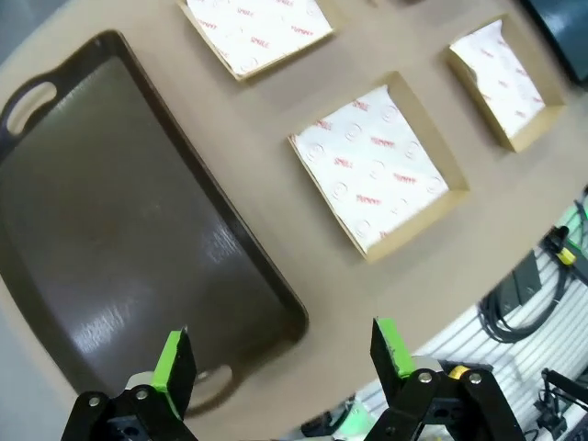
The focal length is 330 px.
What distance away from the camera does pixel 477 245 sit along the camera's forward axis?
338 millimetres

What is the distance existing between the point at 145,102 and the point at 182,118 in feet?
0.147

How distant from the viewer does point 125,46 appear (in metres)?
0.274

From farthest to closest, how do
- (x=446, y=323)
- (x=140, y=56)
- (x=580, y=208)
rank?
1. (x=580, y=208)
2. (x=446, y=323)
3. (x=140, y=56)

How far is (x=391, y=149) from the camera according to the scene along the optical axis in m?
0.325

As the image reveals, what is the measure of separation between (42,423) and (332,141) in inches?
21.54

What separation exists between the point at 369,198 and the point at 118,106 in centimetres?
27.8

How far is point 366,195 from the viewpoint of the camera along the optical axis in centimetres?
32.5

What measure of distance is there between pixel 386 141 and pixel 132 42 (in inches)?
11.68

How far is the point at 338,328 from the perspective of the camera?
1.090 feet

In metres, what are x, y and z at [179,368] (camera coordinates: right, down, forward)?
(-0.041, 0.052, 0.108)

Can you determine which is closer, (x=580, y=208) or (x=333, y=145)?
(x=333, y=145)

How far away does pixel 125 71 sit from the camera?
0.299 metres

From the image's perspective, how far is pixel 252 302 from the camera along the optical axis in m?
0.323

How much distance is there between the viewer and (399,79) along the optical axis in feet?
0.965

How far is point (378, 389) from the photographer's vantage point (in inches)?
19.07

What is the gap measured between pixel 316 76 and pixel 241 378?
12.29 inches

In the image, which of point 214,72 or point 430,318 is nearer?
point 214,72

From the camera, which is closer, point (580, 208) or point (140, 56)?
point (140, 56)

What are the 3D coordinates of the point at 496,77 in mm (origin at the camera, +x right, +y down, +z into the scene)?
(248, -180, 326)

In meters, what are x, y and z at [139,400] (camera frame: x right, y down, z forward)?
(-0.047, 0.053, 0.083)

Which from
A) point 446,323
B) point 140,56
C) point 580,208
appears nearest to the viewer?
point 140,56

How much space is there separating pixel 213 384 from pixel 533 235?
421 mm
